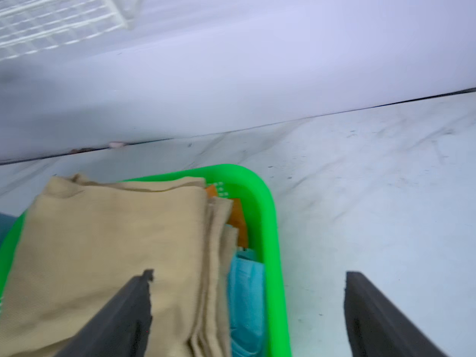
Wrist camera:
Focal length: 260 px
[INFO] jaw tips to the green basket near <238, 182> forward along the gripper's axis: 21.1 centimeters
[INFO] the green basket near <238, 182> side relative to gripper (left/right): left
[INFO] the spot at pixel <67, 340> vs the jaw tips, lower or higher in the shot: lower
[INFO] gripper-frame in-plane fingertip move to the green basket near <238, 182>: left 1.1 centimeters / down 10.0 centimeters
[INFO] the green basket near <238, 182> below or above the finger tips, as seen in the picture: above
